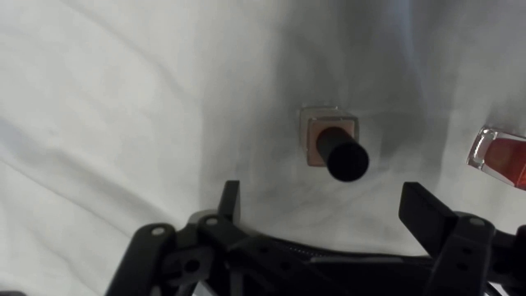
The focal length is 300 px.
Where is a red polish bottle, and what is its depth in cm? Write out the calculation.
Location: (503, 158)
Endpoints: (495, 177), (509, 133)
Apparent span = sqrt((509 - 495)**2 + (177 - 133)**2) = 46 px
Physical span ~ 2.8 cm
Distance from the camera = focal length * physical span / apparent span = 300 * 2.8 / 46 = 18.3 cm
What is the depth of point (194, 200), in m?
0.214
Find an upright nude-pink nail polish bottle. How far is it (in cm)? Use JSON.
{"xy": [314, 144], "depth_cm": 15.5}
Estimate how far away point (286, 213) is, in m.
0.213
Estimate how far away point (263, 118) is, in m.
0.197
